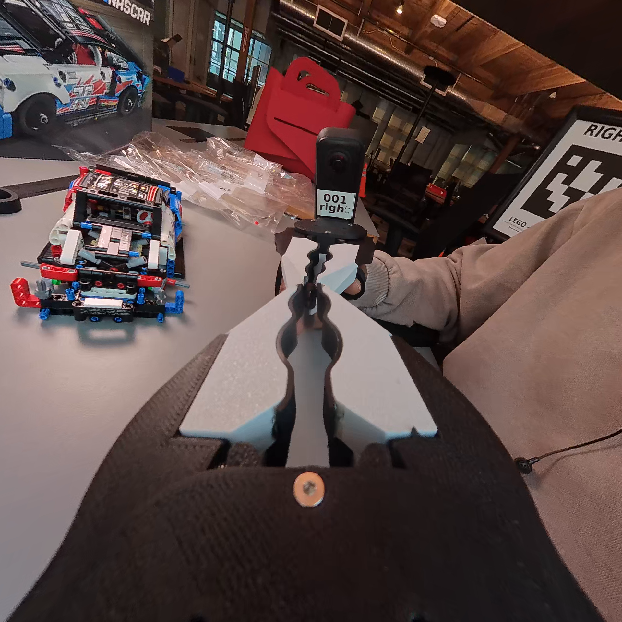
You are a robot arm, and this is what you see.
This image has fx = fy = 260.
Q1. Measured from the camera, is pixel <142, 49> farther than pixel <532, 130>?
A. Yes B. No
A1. B

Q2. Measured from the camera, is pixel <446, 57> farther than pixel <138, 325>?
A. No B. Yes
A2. B

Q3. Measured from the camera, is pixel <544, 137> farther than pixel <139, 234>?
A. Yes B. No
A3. A

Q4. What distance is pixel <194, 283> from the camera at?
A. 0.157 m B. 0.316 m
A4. B

